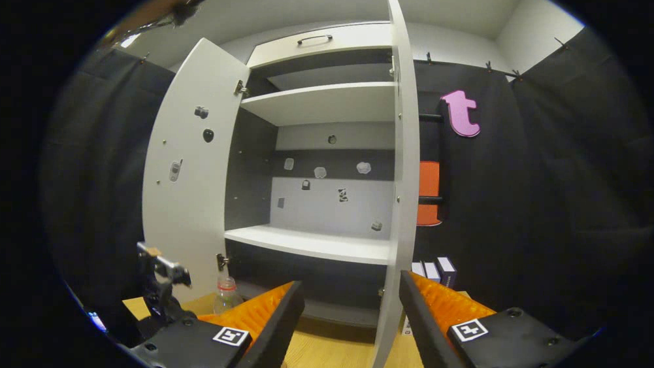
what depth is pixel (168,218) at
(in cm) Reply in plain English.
That's 38.4 cm.
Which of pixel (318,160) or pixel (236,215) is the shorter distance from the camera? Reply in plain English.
Pixel (236,215) sits closer.
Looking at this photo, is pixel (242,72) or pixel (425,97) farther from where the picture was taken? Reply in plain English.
Pixel (425,97), I'd say.
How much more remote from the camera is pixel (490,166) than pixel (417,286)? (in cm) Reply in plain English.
Depth difference is 60.2 cm.
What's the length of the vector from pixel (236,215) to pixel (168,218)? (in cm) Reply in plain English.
28.8 cm or so.
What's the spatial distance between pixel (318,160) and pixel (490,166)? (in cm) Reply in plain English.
Around 77.0 cm.
